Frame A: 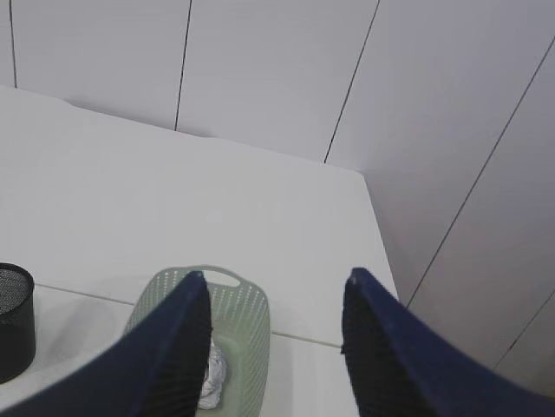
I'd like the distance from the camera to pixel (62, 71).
1030 millimetres.
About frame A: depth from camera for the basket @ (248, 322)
560 millimetres.
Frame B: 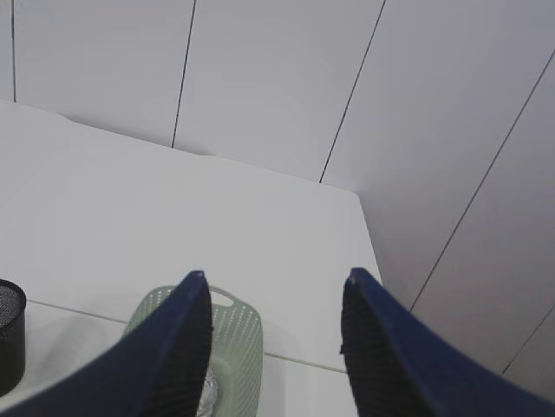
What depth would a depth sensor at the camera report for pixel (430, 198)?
1097 millimetres.
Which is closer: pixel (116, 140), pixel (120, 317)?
Pixel (120, 317).
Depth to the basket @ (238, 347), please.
559 millimetres.
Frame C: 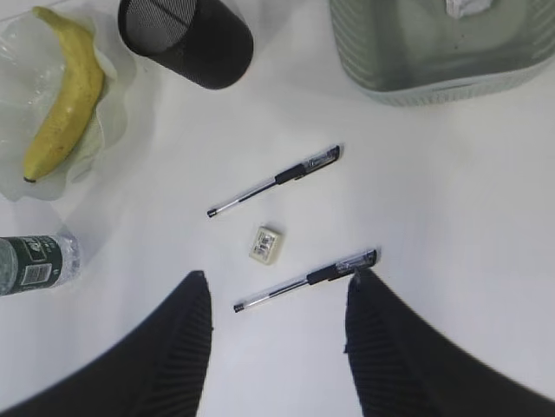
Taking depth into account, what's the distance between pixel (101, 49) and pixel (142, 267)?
240 millimetres.
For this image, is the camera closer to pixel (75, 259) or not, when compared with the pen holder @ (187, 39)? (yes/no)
No.
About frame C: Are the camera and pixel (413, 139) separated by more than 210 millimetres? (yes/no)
Yes.
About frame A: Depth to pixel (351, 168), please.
1105 millimetres.
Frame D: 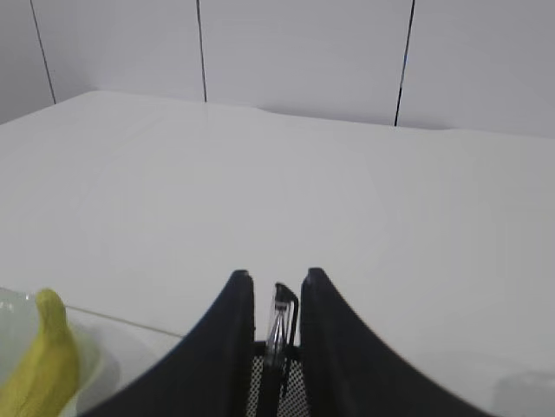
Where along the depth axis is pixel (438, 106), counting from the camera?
764 millimetres.
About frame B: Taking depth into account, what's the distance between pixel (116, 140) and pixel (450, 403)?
1090 millimetres.
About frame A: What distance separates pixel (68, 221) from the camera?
709 millimetres.
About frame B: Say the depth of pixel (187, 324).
90 millimetres.
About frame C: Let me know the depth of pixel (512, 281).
332 millimetres.
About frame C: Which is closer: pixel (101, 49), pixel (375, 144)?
Pixel (375, 144).
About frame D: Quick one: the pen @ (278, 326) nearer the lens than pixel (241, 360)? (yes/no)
No.
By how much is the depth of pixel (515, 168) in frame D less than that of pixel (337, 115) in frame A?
400 millimetres.
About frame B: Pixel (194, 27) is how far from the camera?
940 millimetres.
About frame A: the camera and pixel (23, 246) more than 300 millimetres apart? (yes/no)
Yes.
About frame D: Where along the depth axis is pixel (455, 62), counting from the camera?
720 millimetres.
